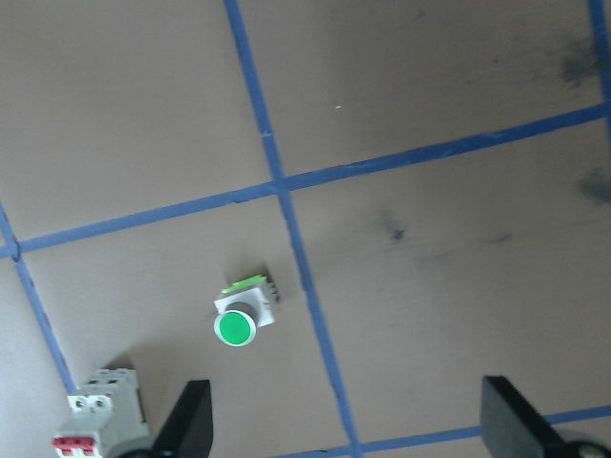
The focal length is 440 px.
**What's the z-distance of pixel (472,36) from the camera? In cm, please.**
about 30.5 cm

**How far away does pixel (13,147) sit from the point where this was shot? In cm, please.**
about 35.2 cm

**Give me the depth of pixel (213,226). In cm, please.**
about 35.1 cm

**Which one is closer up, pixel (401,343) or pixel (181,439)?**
pixel (181,439)

